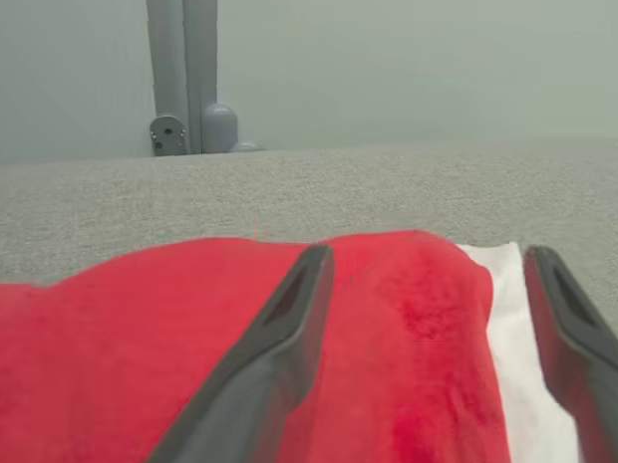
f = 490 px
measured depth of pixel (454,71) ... 69.6cm.
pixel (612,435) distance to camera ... 6.1cm.
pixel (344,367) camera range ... 13.1cm.
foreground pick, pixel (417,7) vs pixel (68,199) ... Pixel (68,199).
